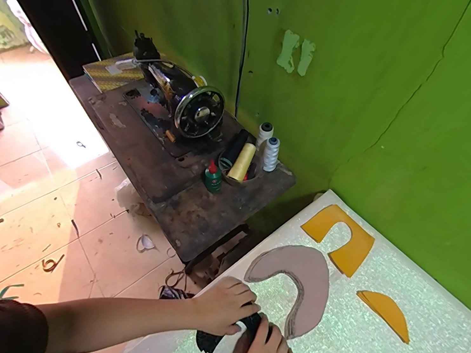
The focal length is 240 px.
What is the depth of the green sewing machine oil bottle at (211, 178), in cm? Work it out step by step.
Opposite edges: (213, 160), (210, 192)
True size ≈ 8.6 cm
Size in the image = √((213 − 210)² + (192 − 160)²) = 32 px
Depth = focal length × true size ÷ size in the image = 240 × 8.6 ÷ 32 = 64.5 cm
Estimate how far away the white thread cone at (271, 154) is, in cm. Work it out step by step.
Opposite edges: (273, 136), (268, 172)
True size ≈ 9.9 cm
Size in the image = √((273 − 268)² + (172 − 136)²) = 36 px
Depth = focal length × true size ÷ size in the image = 240 × 9.9 ÷ 36 = 66.0 cm
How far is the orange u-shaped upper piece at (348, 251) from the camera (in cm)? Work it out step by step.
Opposite edges: (315, 213), (363, 261)
True size ≈ 16.4 cm
Size in the image = √((363 − 315)² + (261 − 213)²) = 68 px
Depth = focal length × true size ÷ size in the image = 240 × 16.4 ÷ 68 = 57.9 cm
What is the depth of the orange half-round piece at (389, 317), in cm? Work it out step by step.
Opposite edges: (357, 291), (408, 343)
True size ≈ 15.4 cm
Size in the image = √((408 − 357)² + (343 − 291)²) = 73 px
Depth = focal length × true size ÷ size in the image = 240 × 15.4 ÷ 73 = 50.6 cm
